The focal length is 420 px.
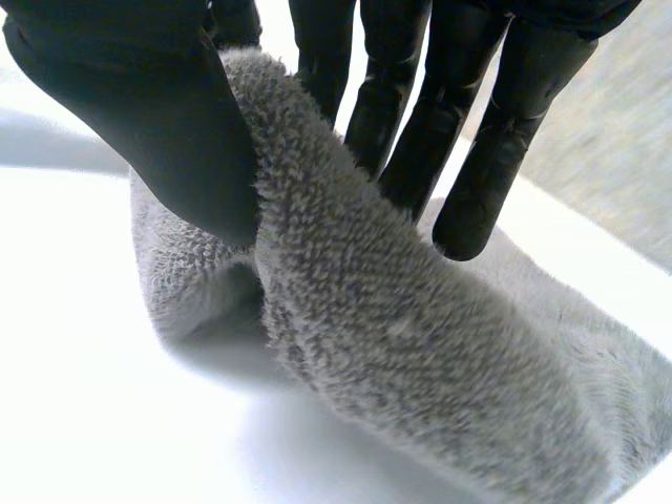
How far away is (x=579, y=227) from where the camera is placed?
2.010ft

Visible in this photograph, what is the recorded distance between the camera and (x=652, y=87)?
1.795ft

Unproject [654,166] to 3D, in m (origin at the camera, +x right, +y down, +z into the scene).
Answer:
(0.429, -0.109, 0.545)

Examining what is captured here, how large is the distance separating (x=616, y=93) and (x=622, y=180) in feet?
0.408

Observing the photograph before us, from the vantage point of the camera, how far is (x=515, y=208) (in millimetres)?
601

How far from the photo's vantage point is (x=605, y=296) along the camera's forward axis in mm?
447

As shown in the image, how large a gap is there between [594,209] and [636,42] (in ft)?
0.759

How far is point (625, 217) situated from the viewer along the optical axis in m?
0.575

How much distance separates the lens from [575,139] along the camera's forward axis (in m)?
0.634

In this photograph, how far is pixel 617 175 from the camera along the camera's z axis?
0.583 m

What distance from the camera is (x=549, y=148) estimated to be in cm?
67.0

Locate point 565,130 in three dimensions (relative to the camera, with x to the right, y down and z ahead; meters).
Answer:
(0.367, -0.186, 0.647)

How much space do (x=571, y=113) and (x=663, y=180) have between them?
169 mm

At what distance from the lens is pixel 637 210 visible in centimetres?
56.2

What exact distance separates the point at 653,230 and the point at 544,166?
189mm

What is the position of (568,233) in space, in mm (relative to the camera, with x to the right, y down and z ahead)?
(332, -21, 578)
